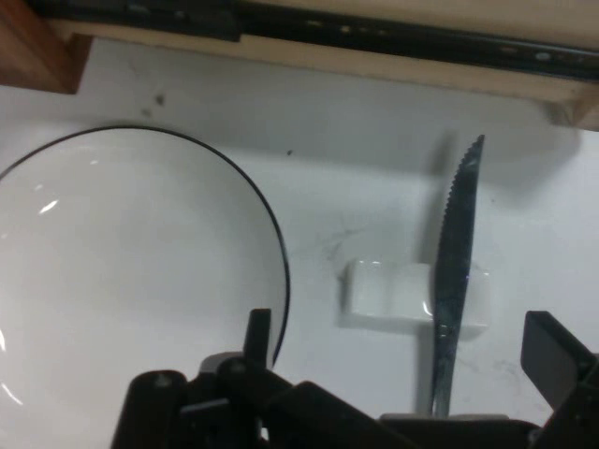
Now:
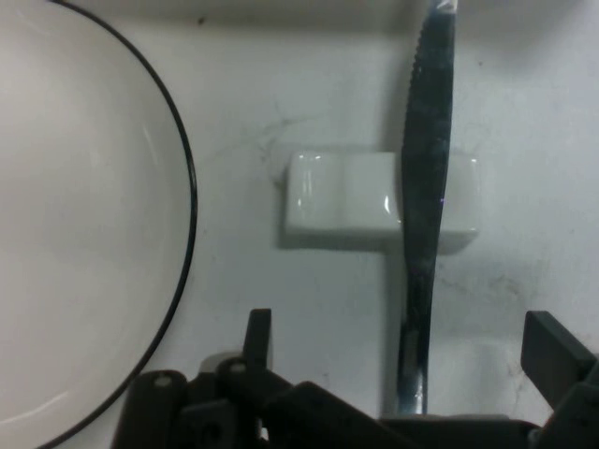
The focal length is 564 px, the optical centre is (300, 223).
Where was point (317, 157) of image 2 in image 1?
[373, 262]
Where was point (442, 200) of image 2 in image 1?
[463, 301]
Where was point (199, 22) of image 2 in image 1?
[288, 154]
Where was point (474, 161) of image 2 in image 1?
[486, 274]
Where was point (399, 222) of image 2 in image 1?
[431, 315]
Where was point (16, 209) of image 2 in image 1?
[147, 283]
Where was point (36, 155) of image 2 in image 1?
[164, 245]
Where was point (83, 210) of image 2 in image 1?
[197, 288]
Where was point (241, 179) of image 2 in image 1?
[314, 272]
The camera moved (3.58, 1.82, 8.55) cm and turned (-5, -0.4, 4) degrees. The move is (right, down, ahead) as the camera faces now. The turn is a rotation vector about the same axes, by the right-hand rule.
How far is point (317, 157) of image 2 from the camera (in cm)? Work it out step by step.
Match in image 1: (373, 262)
Lens distortion: small
With the camera's turn undone = (373, 262) rotated by (5, 0.4, -4) degrees = (378, 207)
Disparity in x = 378 - 317 = 61 px
Pixels from centre = 378 - 300 = 78 px
Depth = (focal length × move right - pixels from centre × move ahead) / disparity = (564 × 3.58 - 78 × 8.55) / 61 = (2019.12 - 666.9) / 61 = 1352.22 / 61 = 22.2 cm
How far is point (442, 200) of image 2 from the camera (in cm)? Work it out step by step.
Match in image 1: (463, 301)
Lens distortion: small
With the camera's turn undone = (463, 301) rotated by (5, 0.4, -4) degrees = (469, 240)
Disparity in y = 240 - 200 = 40 px
Pixels from centre = 240 - 223 = 17 px
Depth = (focal length × move down - pixels from centre × move ahead) / disparity = (564 × 1.82 - 17 × 8.55) / 40 = (1026.48 - 145.35) / 40 = 881.13 / 40 = 22.0 cm
